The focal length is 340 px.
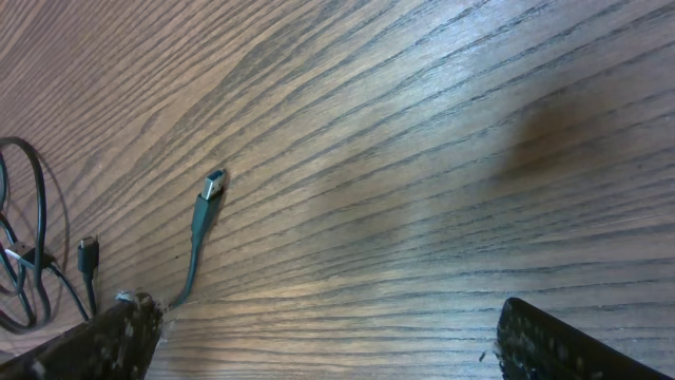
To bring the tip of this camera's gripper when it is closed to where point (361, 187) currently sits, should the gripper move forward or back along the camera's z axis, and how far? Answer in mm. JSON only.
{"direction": "forward", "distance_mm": 62}

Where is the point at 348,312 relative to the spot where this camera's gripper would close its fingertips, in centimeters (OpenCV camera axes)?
(0.8, 3.0, 8.3)

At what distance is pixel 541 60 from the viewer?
11.7 cm

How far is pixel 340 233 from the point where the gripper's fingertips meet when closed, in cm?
7.4

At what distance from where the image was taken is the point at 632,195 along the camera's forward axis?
11.6 centimetres

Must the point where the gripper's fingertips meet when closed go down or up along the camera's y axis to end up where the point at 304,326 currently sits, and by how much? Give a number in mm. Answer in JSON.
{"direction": "down", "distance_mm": 43}

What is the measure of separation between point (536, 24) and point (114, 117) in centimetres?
23.1

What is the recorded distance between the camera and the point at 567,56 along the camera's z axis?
11.3cm

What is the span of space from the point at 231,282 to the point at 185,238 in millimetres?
42

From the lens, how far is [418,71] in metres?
0.13

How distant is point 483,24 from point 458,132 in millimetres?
39

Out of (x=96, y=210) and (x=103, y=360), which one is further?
(x=96, y=210)

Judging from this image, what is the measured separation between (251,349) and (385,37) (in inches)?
7.74

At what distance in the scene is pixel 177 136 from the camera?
0.645 ft

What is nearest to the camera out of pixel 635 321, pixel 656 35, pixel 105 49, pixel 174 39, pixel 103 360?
pixel 103 360

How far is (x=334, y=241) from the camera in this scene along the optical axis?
0.558 feet

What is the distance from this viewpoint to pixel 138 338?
85 mm

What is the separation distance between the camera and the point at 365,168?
0.504ft

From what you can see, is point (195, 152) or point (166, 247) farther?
point (166, 247)

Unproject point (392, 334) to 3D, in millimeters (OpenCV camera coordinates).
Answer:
(29, 73, 170)

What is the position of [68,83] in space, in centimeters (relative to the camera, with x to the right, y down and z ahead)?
(-17.8, -7.0, 22.6)

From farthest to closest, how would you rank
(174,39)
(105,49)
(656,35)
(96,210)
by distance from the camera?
1. (96,210)
2. (105,49)
3. (174,39)
4. (656,35)

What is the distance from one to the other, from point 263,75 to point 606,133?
140 mm

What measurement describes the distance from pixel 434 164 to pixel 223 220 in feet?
0.41

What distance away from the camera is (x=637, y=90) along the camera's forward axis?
0.355ft

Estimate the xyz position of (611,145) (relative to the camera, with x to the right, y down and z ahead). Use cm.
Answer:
(9.4, -1.5, 11.5)

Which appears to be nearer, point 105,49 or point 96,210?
point 105,49
